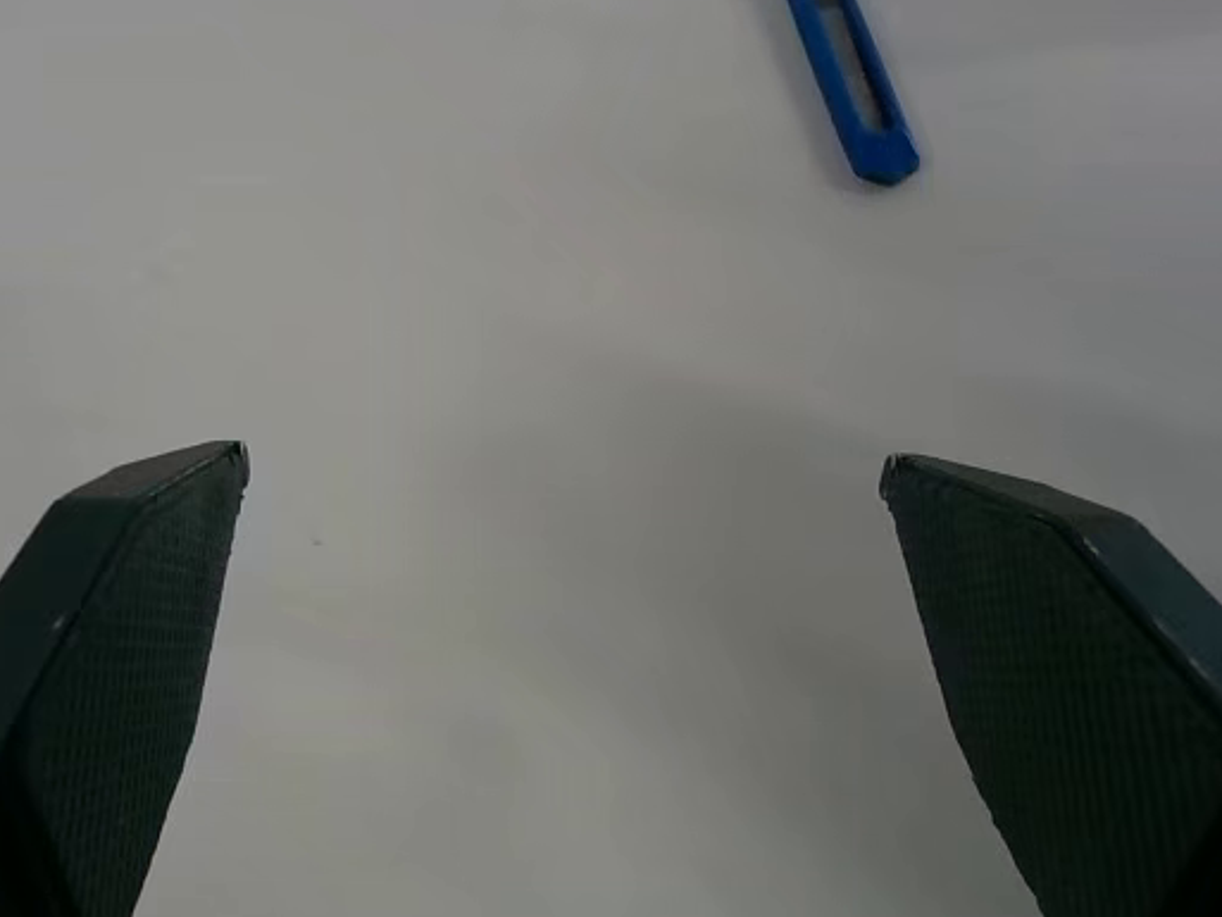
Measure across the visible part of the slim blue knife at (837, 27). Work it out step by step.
Physical span ≈ 1.6 cm
Opposite edges: (803, 41), (863, 17)
Span in the image = √((863 − 803)² + (41 − 17)²) = 65 px
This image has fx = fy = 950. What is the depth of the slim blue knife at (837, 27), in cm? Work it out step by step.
Depth = focal length × physical span / span in the image = 950 × 1.6 / 65 = 23.4 cm
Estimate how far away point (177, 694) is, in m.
0.08
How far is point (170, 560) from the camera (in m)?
0.08
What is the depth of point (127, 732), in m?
0.07
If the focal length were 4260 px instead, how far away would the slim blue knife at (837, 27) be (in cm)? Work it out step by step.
Depth = focal length × physical span / span in the image = 4260 × 1.6 / 65 = 104.9 cm
